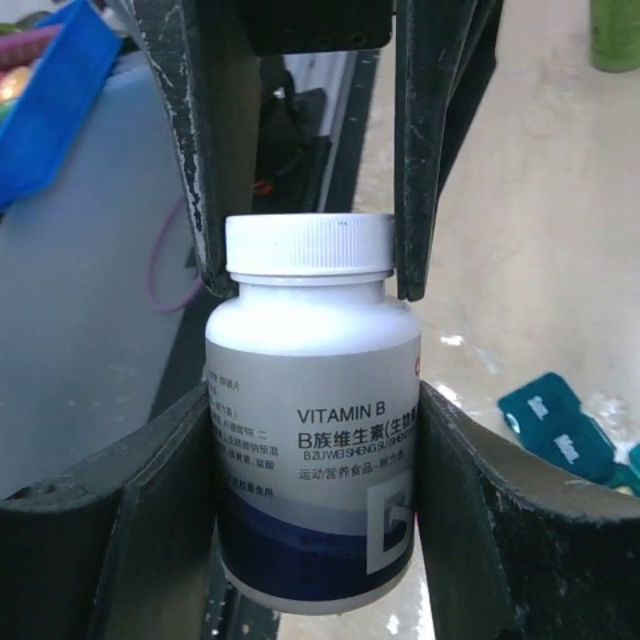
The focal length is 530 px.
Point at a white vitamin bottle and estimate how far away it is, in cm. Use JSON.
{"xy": [312, 400], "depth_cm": 10.2}
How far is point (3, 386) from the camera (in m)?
0.538
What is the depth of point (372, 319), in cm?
10.5
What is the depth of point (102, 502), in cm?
6.3
